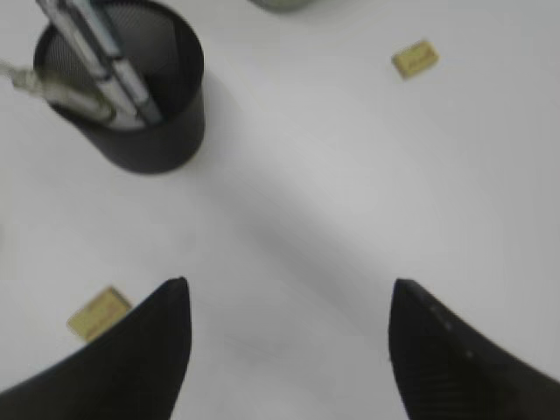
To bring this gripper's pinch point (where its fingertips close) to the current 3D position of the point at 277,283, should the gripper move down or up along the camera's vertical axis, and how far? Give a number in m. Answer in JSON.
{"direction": "down", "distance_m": 0.032}

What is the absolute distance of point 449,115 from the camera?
34.3 centimetres

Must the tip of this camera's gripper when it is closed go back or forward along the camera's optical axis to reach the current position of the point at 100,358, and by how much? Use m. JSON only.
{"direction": "back", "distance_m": 0.042}

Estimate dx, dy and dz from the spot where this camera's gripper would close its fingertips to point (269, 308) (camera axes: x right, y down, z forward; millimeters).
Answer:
(-10, 49, 181)

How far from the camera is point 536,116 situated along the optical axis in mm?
354

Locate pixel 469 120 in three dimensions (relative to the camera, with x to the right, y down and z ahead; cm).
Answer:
(15.1, -5.8, 34.5)

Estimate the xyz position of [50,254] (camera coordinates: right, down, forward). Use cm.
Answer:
(-15.1, 4.0, 28.6)

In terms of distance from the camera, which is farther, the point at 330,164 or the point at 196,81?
the point at 330,164

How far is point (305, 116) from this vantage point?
326 millimetres

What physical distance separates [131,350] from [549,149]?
0.37 meters

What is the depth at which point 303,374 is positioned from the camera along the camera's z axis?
0.981ft

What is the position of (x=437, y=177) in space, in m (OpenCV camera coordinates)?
(0.123, -0.013, 0.334)

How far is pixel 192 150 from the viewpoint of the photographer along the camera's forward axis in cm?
29.7

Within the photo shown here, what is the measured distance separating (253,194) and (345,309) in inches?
4.16

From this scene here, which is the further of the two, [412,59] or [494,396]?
[412,59]

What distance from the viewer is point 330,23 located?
34.2 centimetres

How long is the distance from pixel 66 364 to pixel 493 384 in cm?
7.3

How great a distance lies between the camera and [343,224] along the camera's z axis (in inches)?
12.51

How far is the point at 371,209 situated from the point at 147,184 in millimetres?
164

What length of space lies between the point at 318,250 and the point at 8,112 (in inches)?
9.25

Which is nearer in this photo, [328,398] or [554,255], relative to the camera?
[328,398]

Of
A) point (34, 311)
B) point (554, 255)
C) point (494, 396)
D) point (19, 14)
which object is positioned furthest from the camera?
point (554, 255)

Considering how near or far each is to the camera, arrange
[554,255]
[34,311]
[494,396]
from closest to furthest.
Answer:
[494,396] < [34,311] < [554,255]

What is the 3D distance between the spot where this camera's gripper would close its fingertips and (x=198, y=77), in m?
0.15

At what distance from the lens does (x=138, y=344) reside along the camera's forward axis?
84 millimetres

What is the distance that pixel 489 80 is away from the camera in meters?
0.35

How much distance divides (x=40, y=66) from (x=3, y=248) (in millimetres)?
138
